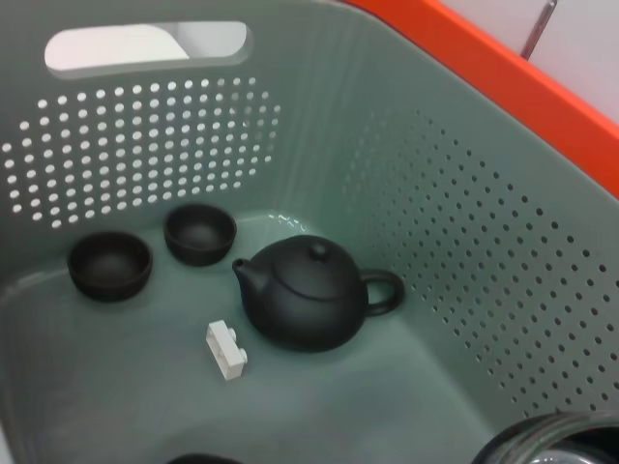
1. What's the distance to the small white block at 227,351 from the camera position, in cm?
Maybe 34.9 centimetres.
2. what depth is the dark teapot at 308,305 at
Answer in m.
Roughly 0.358 metres from the viewpoint.
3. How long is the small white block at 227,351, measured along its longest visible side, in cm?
Somewhere around 3.7 centimetres.
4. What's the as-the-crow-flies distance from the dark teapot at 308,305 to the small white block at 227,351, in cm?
That's roughly 5.5 centimetres.
